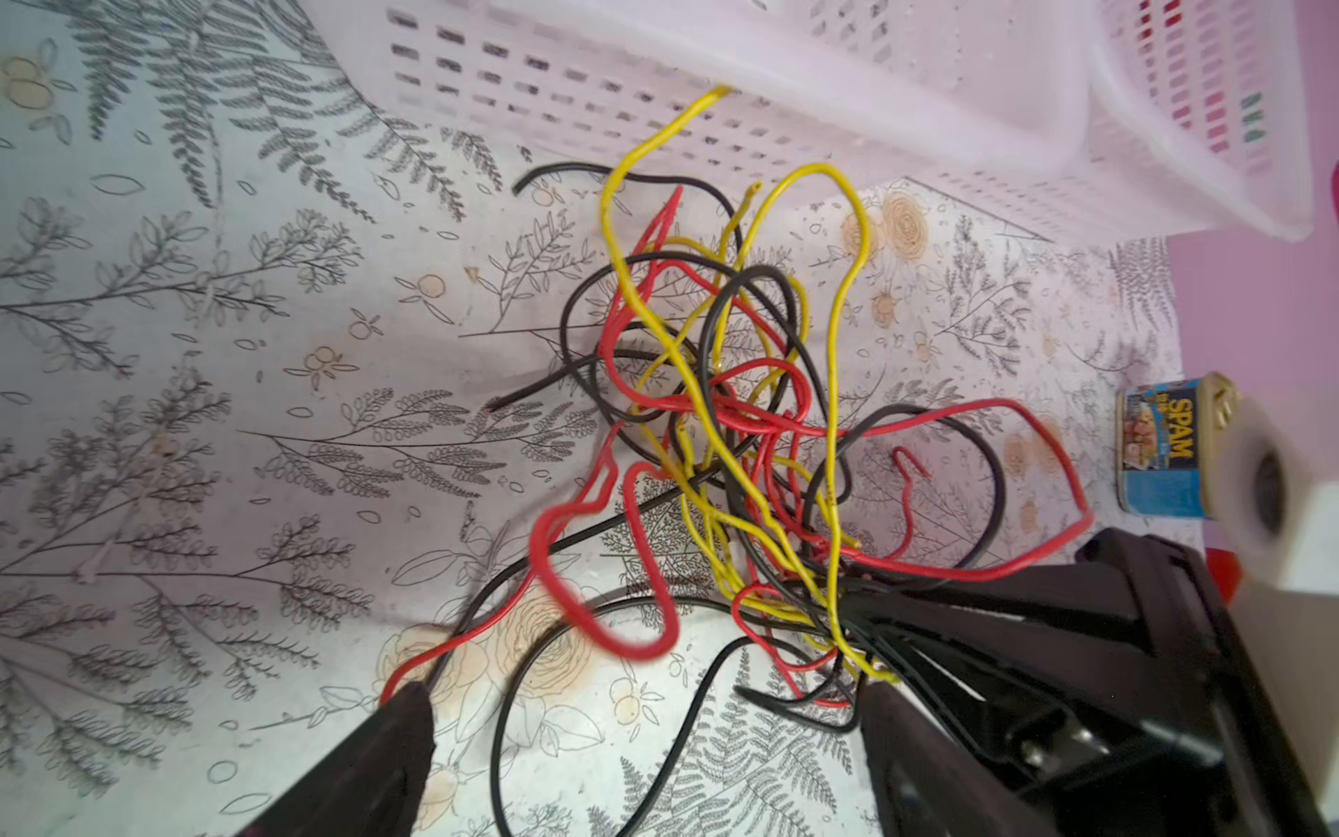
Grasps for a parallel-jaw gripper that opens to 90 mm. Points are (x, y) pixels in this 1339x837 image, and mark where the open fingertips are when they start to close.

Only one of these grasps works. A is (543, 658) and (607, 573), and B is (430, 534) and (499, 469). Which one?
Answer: A

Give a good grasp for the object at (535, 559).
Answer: [[548, 650], [604, 581]]

